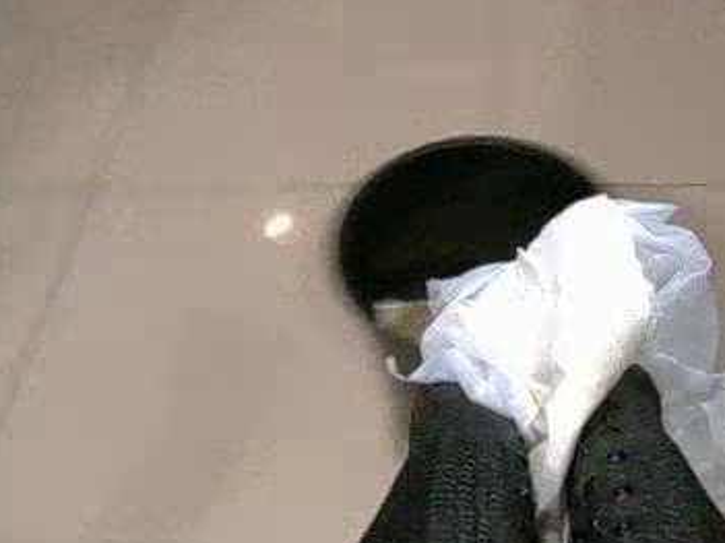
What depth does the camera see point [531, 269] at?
Around 3.9in.
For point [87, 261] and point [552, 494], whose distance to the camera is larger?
I think point [87, 261].
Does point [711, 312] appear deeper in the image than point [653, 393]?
Yes.
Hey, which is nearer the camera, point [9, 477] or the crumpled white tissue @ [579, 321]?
The crumpled white tissue @ [579, 321], it seems.
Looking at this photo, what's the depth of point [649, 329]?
I'd say 3.4in.
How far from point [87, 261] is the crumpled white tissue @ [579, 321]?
41.4in or so.
